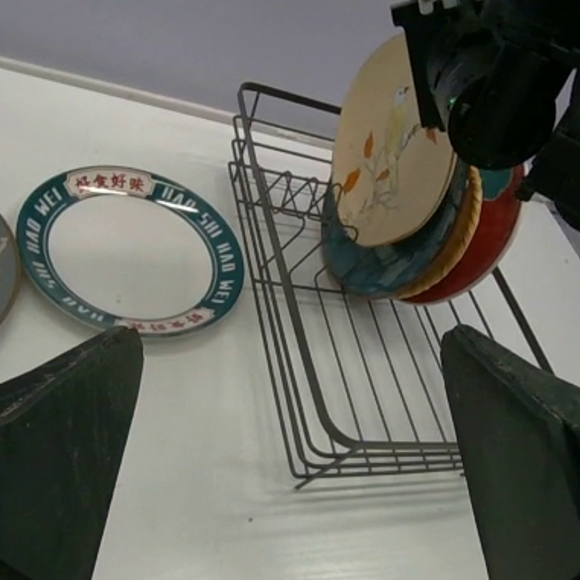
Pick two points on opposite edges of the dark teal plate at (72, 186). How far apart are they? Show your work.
True size ≈ 19.6 cm
Opposite edges: (17, 228), (243, 273)
Size in pixels = √((243 - 17)² + (273 - 228)²) = 230 px
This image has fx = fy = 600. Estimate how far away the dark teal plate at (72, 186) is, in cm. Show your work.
Depth = focal length × true size / size in pixels = 600 × 19.6 / 230 = 51.1 cm
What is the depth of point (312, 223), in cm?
69.2
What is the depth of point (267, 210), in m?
0.57
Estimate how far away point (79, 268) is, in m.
0.50
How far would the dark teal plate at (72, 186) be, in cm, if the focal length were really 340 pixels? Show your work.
Depth = focal length × true size / size in pixels = 340 × 19.6 / 230 = 29.0 cm
